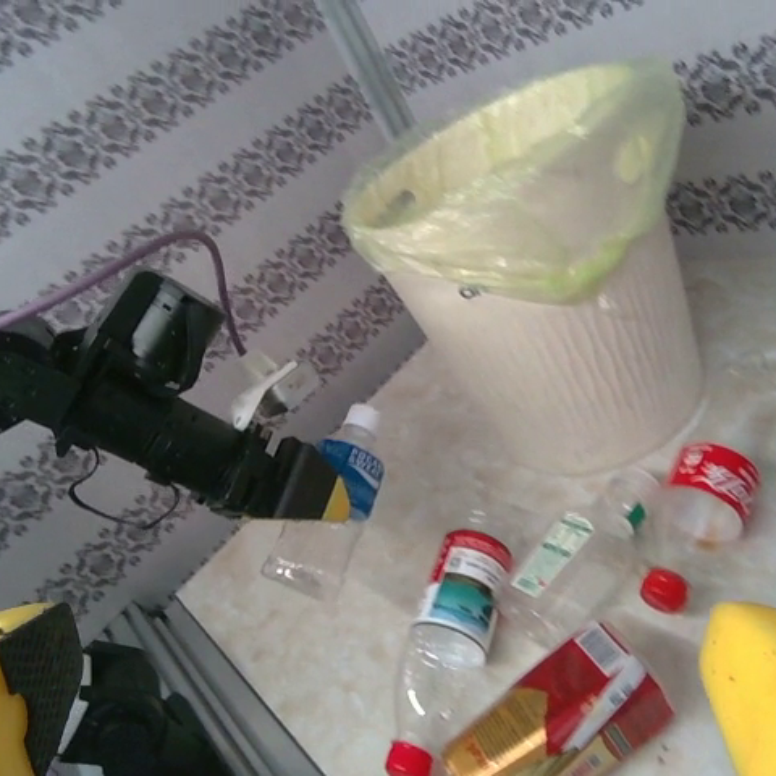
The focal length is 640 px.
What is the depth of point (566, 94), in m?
0.59
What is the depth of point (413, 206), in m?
0.65
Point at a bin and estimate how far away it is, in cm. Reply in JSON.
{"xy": [579, 346], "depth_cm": 51.0}
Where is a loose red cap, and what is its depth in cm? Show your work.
Location: (662, 589)
Edge pixels: (641, 590), (687, 590)
Size in the image = 687 - 641 = 46 px
Actual size: about 3.0 cm
Distance = focal length * actual size / size in the image = 640 * 3.0 / 46 = 41.7 cm
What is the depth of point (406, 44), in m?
0.86
